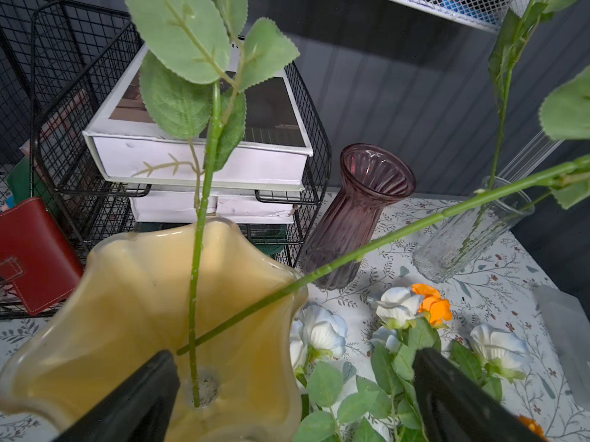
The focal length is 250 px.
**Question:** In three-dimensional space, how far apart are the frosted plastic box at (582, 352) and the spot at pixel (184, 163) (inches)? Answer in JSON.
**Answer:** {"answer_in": 27.0}

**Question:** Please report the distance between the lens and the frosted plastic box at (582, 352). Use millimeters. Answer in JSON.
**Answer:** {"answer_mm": 432}

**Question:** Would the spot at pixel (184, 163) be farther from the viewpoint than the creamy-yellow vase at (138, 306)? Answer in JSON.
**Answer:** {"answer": true}

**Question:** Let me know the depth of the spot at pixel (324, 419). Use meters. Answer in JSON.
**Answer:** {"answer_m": 0.277}

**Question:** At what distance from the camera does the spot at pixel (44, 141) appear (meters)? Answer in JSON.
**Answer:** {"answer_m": 0.308}

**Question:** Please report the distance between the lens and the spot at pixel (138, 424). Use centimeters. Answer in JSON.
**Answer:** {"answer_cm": 7.5}

